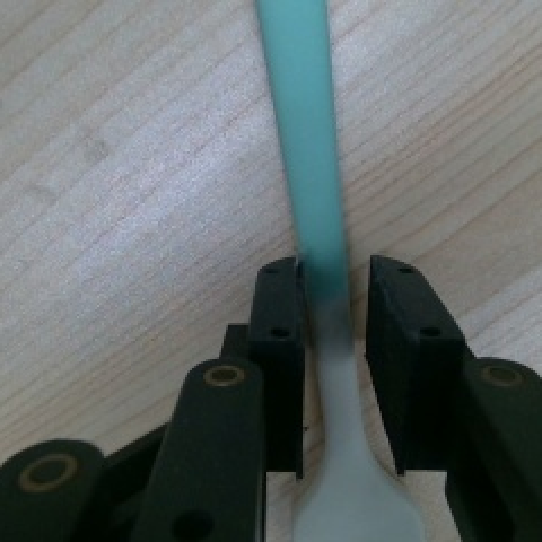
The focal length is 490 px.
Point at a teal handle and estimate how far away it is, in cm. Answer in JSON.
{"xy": [296, 37], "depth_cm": 8.7}
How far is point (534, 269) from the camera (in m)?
0.11
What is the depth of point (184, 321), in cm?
11.6
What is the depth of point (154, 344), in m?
0.12
